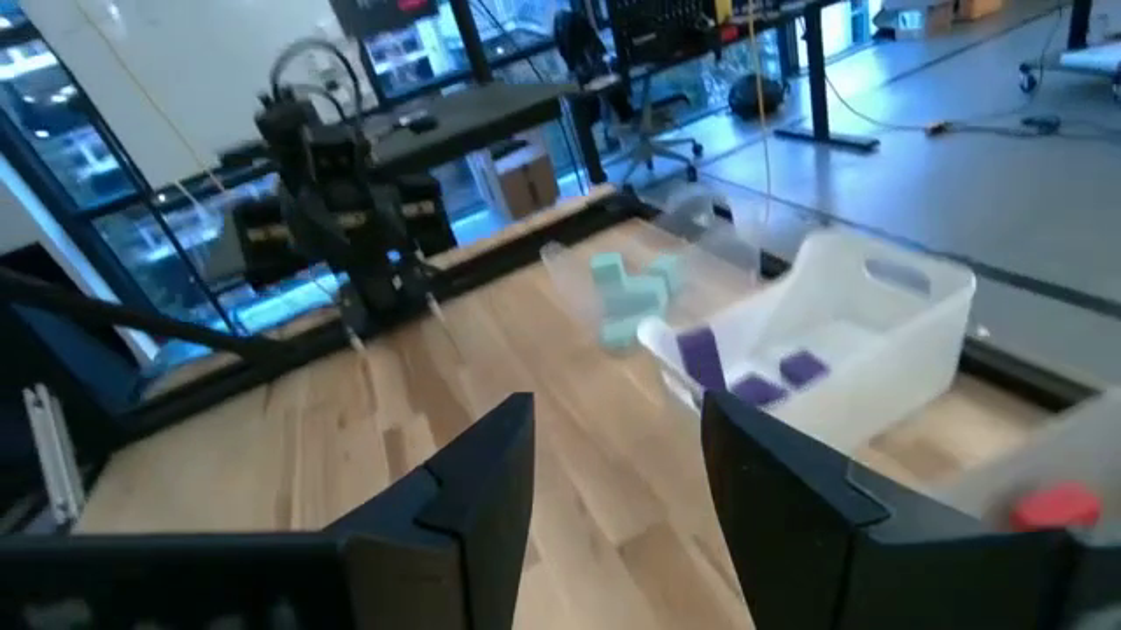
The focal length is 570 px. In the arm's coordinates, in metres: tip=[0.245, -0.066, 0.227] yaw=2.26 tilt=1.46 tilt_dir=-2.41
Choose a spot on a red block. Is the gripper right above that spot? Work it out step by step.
Red block: pixel (1060, 506)
Where the gripper would land: below the picture
Error right in the picture ~ 0.157 m
Error up in the picture ~ 0.090 m
Picture right, in the arm's axes = (cos(yaw), sin(yaw)) = (cos(2.26), sin(2.26)) = (-0.636, 0.772)
Picture up, in the arm's axes = (-sin(yaw), cos(yaw)) = (-0.772, -0.636)
Move = error right * picture right + error up * picture up = 0.157 * (-0.636, 0.772) + 0.090 * (-0.772, -0.636) = (-0.169, 0.064) m
Goal = tip + move = (0.245, -0.066) + (-0.169, 0.064) = (0.076, -0.002) m
Length of the move = sqrt((-0.169)**2 + 0.064**2) = 0.181 m
Lined up (within 0.02 m)? 0.181 >= 0.02, so no
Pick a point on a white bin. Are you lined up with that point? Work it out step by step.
White bin: pixel (866, 307)
Where the gripper would land: below the picture
Error right in the picture ~ 0.178 m
Error up in the picture ~ 0.325 m
Picture right, in the arm's axes = (cos(yaw), sin(yaw)) = (cos(2.26), sin(2.26)) = (-0.636, 0.772)
Picture up, in the arm's axes = (-sin(yaw), cos(yaw)) = (-0.772, -0.636)
Move = error right * picture right + error up * picture up = 0.178 * (-0.636, 0.772) + 0.325 * (-0.772, -0.636) = (-0.364, -0.069) m
Goal = tip + move = (0.245, -0.066) + (-0.364, -0.069) = (-0.119, -0.135) m
Length of the move = sqrt((-0.364)**2 + (-0.069)**2) = 0.370 m
Lined up (within 0.02 m)? 0.370 >= 0.02, so no
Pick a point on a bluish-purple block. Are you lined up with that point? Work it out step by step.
Bluish-purple block: pixel (697, 349)
Where the gripper would land: below the picture
Error right in the picture ~ 0.034 m
Error up in the picture ~ 0.252 m
Picture right, in the arm's axes = (cos(yaw), sin(yaw)) = (cos(2.26), sin(2.26)) = (-0.636, 0.772)
Picture up, in the arm's axes = (-sin(yaw), cos(yaw)) = (-0.772, -0.636)
Move = error right * picture right + error up * picture up = 0.034 * (-0.636, 0.772) + 0.252 * (-0.772, -0.636) = (-0.216, -0.134) m
Goal = tip + move = (0.245, -0.066) + (-0.216, -0.134) = (0.029, -0.200) m
Length of the move = sqrt((-0.216)**2 + (-0.134)**2) = 0.254 m
Lined up (within 0.02 m)? 0.254 >= 0.02, so no
